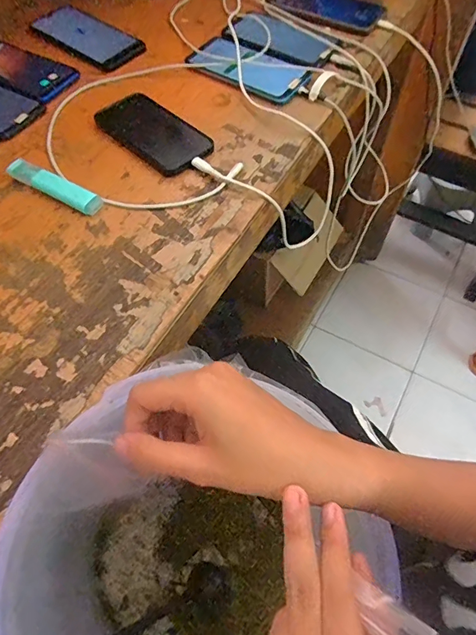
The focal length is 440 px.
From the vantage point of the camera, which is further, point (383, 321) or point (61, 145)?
point (383, 321)

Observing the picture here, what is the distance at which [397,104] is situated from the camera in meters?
0.928

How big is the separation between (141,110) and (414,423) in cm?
101.5

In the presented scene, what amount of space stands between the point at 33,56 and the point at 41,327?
43.6 centimetres

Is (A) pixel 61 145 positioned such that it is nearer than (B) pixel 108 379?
No

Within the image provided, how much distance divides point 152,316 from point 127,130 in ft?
0.859

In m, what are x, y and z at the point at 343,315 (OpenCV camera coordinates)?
(0.310, -0.007, 1.280)

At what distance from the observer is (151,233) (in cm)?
43.9

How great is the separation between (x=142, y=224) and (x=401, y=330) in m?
1.051

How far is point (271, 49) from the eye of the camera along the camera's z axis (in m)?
0.596

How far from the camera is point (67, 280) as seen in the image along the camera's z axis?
412 mm

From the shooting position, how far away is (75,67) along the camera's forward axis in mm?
586

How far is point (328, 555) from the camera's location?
0.211 m

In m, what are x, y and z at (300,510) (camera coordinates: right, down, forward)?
(0.030, 0.094, 0.213)

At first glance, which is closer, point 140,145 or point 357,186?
point 140,145

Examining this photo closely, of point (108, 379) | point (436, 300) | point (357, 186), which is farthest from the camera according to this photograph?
point (436, 300)

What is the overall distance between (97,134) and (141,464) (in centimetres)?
42.3

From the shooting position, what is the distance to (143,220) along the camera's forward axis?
450 mm

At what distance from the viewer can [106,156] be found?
0.499m

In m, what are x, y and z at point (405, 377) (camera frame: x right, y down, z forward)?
(0.468, 0.166, 1.217)

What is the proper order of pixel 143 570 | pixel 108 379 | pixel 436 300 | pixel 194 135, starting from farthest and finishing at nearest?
pixel 436 300
pixel 194 135
pixel 143 570
pixel 108 379

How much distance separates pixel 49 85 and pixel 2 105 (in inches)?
2.64

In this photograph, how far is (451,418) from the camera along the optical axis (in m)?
1.170
